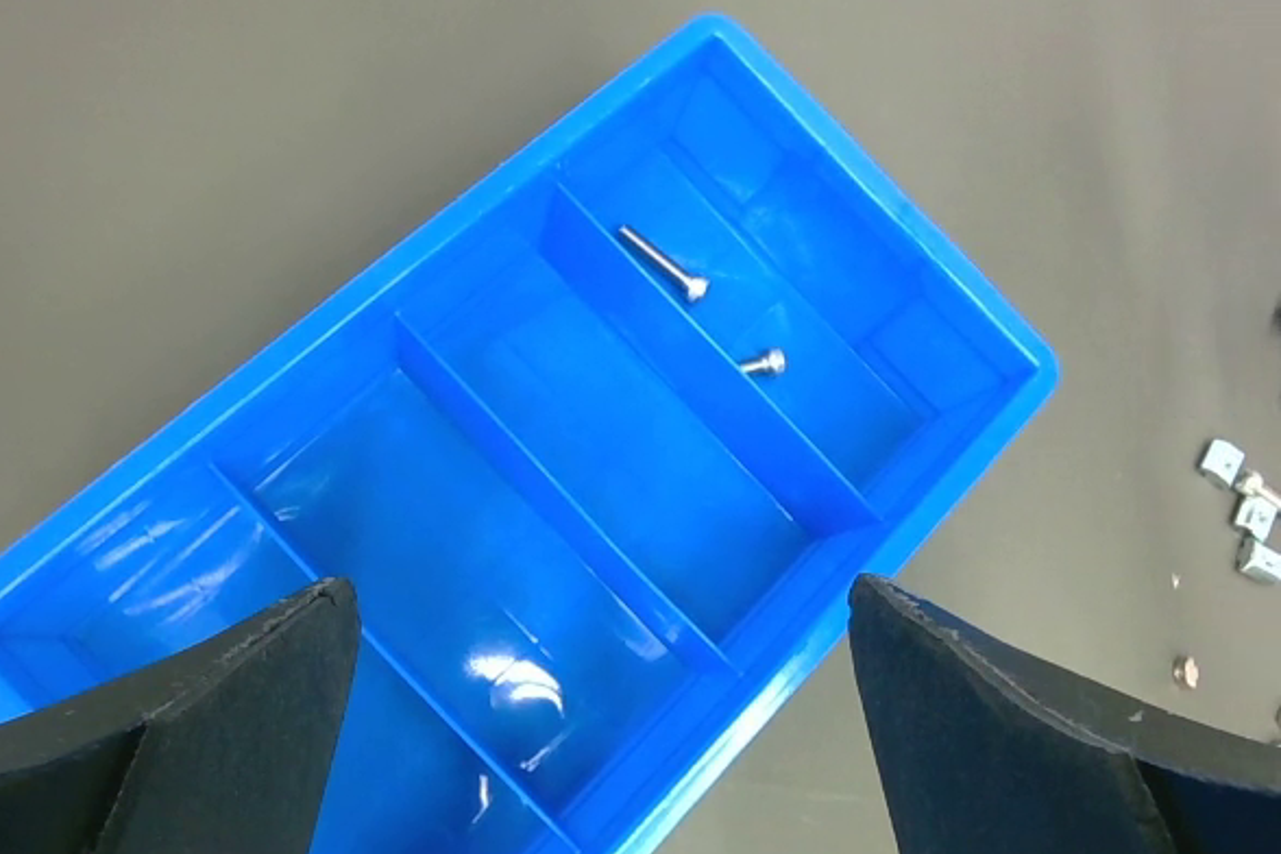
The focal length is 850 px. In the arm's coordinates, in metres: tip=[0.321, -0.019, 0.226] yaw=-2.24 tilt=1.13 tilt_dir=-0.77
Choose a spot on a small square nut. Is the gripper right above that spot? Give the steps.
Small square nut: at (1221, 462)
Where the gripper would land: (504, 657)
Error right in the picture: about 0.360 m
Error up in the picture: about 0.100 m
Picture right, in the arm's axes = (cos(yaw), sin(yaw)) = (cos(-2.24), sin(-2.24)) = (-0.620, -0.784)
Picture up, in the arm's axes = (-sin(yaw), cos(yaw)) = (0.784, -0.620)
Move = error right * picture right + error up * picture up = 0.360 * (-0.620, -0.784) + 0.100 * (0.784, -0.620) = (-0.145, -0.344) m
Target = tip + move = (0.321, -0.019) + (-0.145, -0.344) = (0.176, -0.363) m
Distance to move = sqrt((-0.145)^2 + (-0.344)^2) = 0.373 m
Lined up (within 0.02 m)? 0.373 >= 0.02, so no
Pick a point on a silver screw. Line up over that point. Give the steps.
Silver screw: at (693, 284)
Where the gripper would land: (504, 657)
Error right in the picture: about 0.078 m
Error up in the picture: about 0.165 m
Picture right, in the arm's axes = (cos(yaw), sin(yaw)) = (cos(-2.24), sin(-2.24)) = (-0.620, -0.784)
Picture up, in the arm's axes = (-sin(yaw), cos(yaw)) = (0.784, -0.620)
Move = error right * picture right + error up * picture up = 0.078 * (-0.620, -0.784) + 0.165 * (0.784, -0.620) = (0.081, -0.163) m
Target = tip + move = (0.321, -0.019) + (0.081, -0.163) = (0.402, -0.182) m
Distance to move = sqrt(0.081^2 + (-0.163)^2) = 0.182 m
Lined up to begin with (within 0.02 m)? 0.182 >= 0.02, so no
